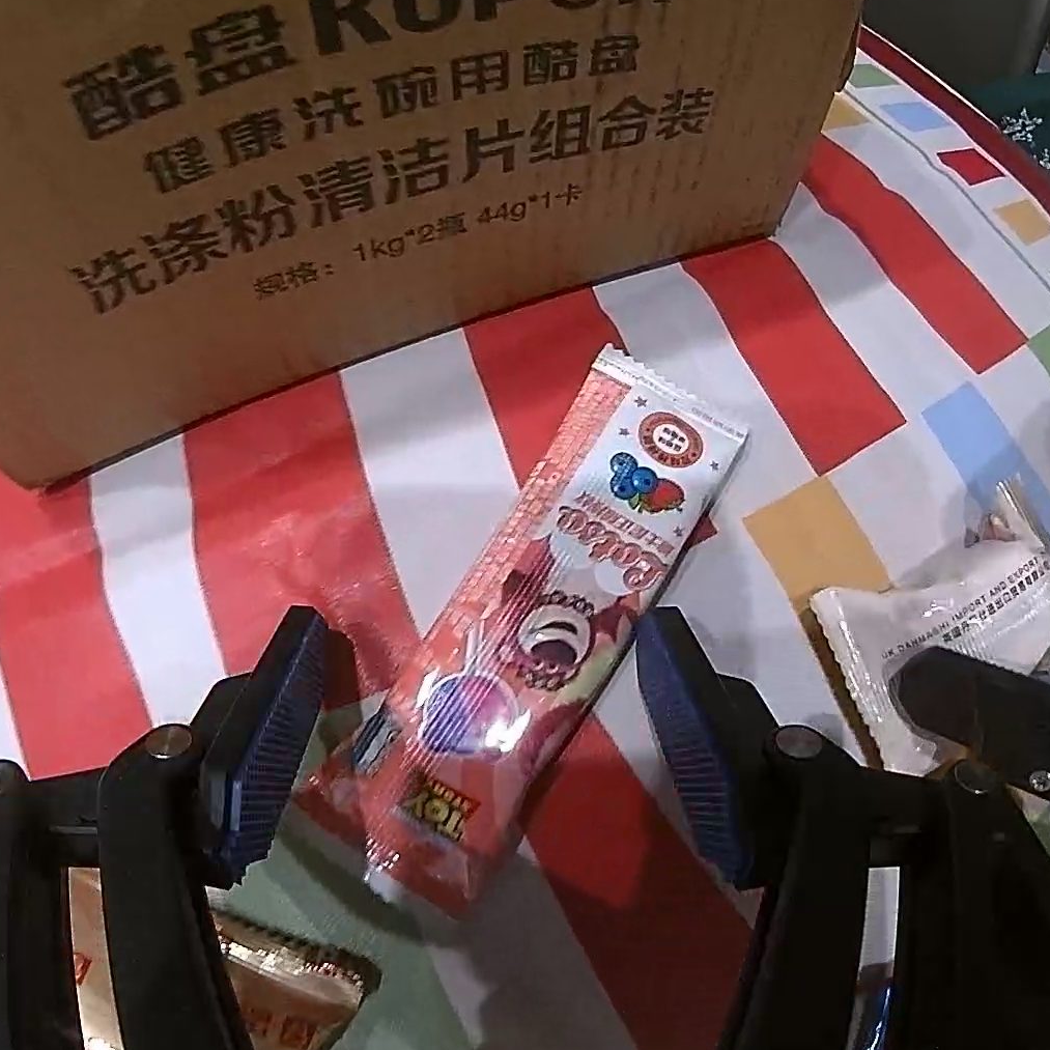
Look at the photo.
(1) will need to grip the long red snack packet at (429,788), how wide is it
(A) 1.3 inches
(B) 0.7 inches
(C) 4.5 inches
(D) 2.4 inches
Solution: A
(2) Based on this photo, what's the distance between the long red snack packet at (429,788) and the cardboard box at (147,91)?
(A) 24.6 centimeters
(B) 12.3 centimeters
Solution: B
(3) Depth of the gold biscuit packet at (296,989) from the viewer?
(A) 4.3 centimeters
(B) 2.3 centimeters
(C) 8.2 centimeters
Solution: C
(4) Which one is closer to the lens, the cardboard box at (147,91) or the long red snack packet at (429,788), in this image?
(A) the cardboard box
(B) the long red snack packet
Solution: A
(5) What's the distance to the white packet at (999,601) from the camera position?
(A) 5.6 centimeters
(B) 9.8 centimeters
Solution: B
